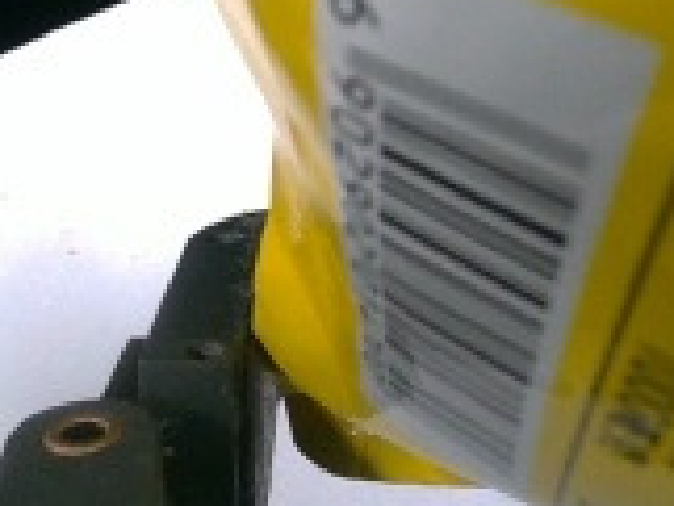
Relative to the camera, point column 98, row 64 sits at a depth of 34.8 centimetres.
Point column 98, row 64 lies at a distance from point column 60, row 269 of about 10.5 centimetres.
Looking through the camera, point column 23, row 248 is about 28.7 centimetres away.
Measured from the camera, point column 223, row 60 is 33.3 centimetres away.
Point column 94, row 161 appears at a camera distance of 30.9 centimetres.
In camera coordinates, point column 14, row 98 has a depth of 34.5 centimetres.
Measured from the camera, point column 115, row 345 is 25.2 centimetres away.
Point column 60, row 269 appears at a camera distance of 27.7 centimetres.
